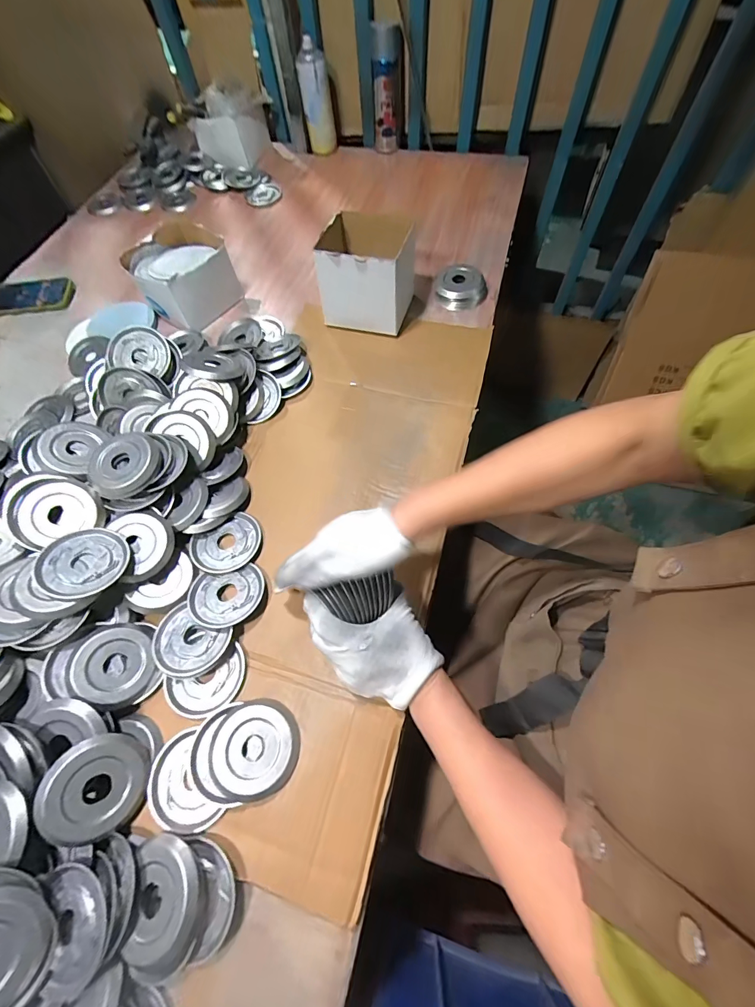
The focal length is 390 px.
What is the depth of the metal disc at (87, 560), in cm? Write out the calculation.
Edge pixels: (32, 576), (131, 554)
True span ≈ 11.1 cm
Span in the image = √((131 - 32)² + (576 - 554)²) = 101 px
Distance from the camera = focal length × true span / span in the image = 390 × 11.1 / 101 = 42.9 cm
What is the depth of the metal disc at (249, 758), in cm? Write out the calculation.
Edge pixels: (253, 701), (253, 802)
True span ≈ 10.2 cm
Span in the image = 802 - 701 = 101 px
Distance from the camera = focal length × true span / span in the image = 390 × 10.2 / 101 = 39.4 cm
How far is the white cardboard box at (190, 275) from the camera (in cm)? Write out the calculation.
Edge pixels: (155, 231), (220, 318)
True span ≈ 19.4 cm
Span in the image = √((220 - 155)² + (318 - 231)²) = 109 px
Distance from the camera = focal length × true span / span in the image = 390 × 19.4 / 109 = 69.4 cm
